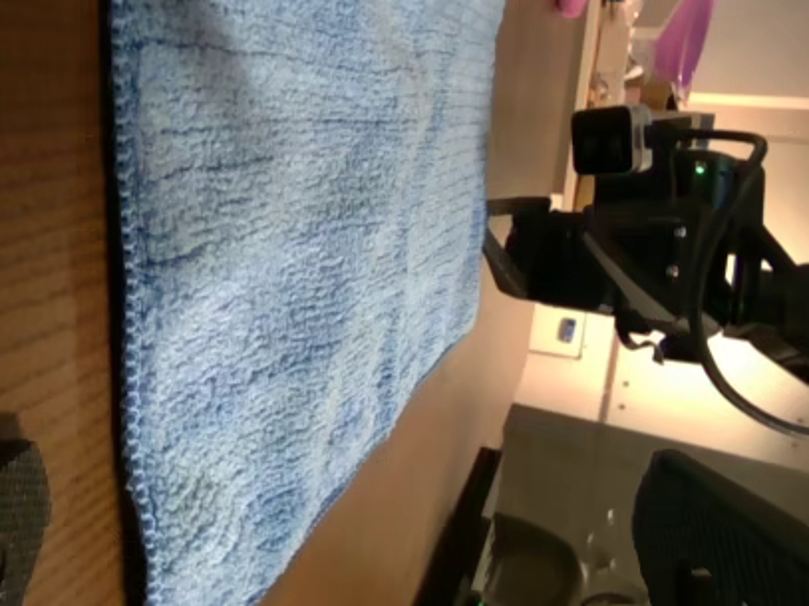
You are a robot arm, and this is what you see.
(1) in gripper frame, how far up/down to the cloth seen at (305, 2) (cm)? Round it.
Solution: 6 cm up
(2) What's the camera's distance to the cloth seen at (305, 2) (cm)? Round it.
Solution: 15 cm
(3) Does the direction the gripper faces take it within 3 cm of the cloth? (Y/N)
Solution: N
